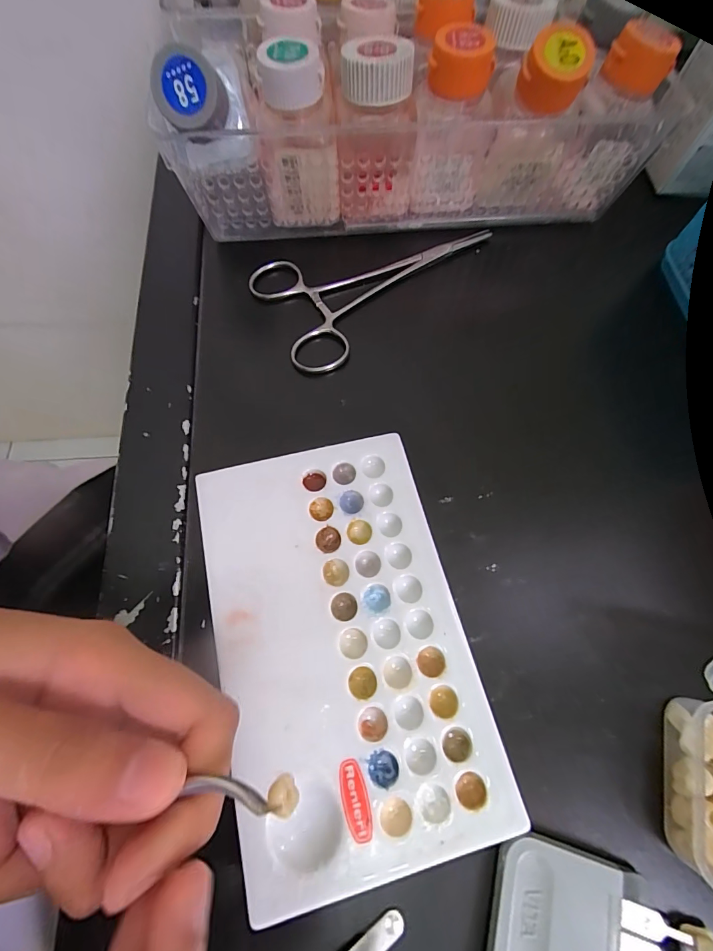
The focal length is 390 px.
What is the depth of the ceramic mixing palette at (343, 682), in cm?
15.1
